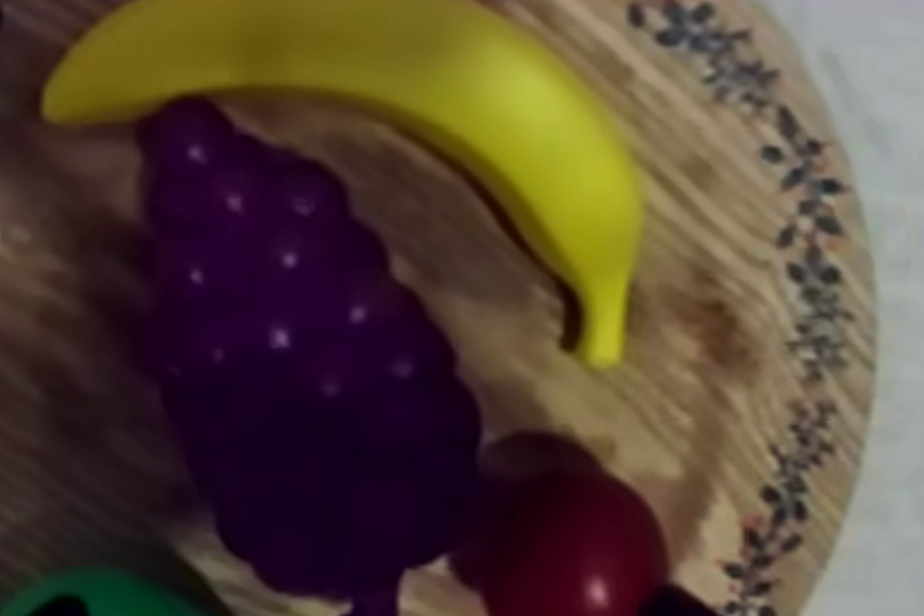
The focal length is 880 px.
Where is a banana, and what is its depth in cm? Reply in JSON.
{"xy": [425, 87], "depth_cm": 17.9}
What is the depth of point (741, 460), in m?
0.24
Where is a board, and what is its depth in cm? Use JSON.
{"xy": [17, 326], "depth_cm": 21.9}
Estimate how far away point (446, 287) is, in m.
0.23
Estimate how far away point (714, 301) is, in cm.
23.1
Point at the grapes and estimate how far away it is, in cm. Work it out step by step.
Pixel: (300, 394)
Edges: (177, 102), (400, 580)
Span in the image = sqrt((400 - 177)**2 + (580 - 102)**2) = 527 px
Real span ~ 11.7 cm
Depth = focal length * real span / span in the image = 880 * 11.7 / 527 = 19.5 cm
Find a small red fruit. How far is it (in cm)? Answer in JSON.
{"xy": [566, 553], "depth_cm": 20.5}
